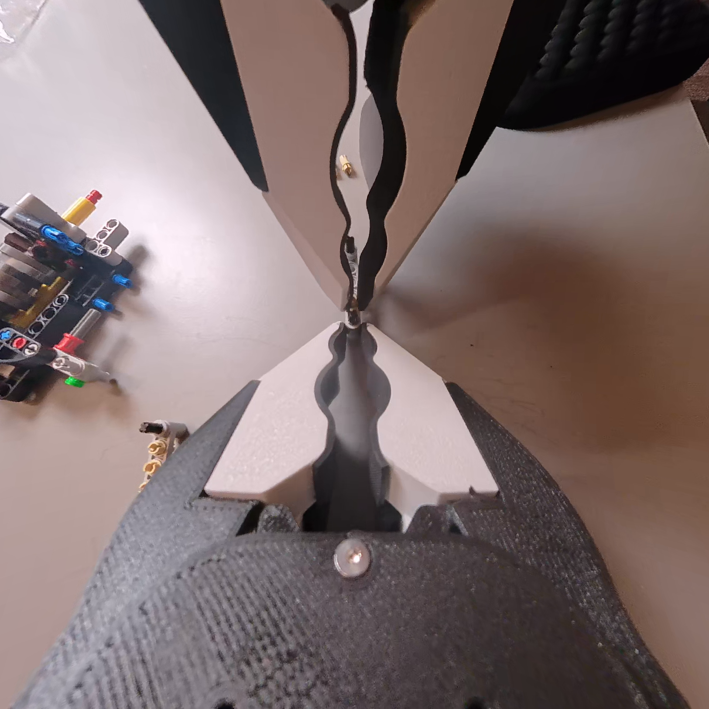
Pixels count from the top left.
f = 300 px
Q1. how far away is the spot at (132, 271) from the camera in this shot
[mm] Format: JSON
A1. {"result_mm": 171}

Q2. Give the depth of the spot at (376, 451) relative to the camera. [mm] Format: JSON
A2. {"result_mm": 74}

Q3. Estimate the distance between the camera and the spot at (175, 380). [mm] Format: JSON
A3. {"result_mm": 152}

